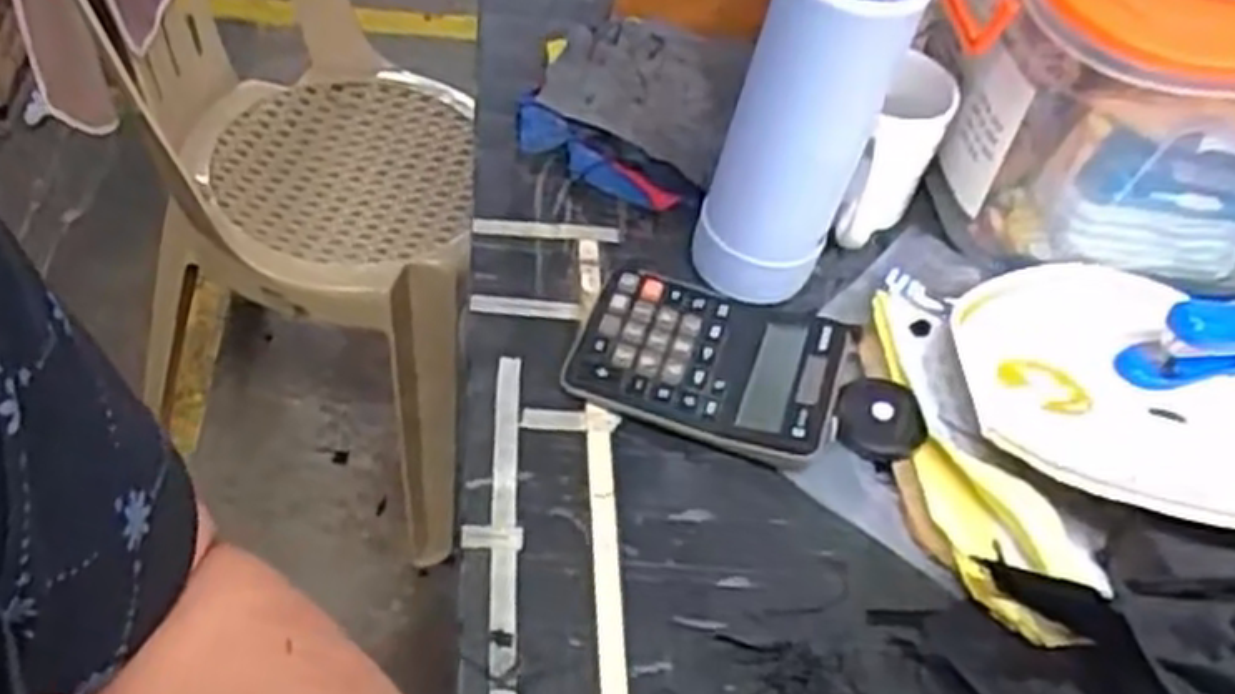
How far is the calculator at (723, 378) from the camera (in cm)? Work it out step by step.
Endpoints: (582, 324), (835, 404)
True size ≈ 15.2 cm
Size in the image = √((835 − 582)² + (404 − 324)²) = 265 px
Focal length ≈ 1160 px
Distance = focal length × true size / size in the image = 1160 × 15.2 / 265 = 66.5 cm
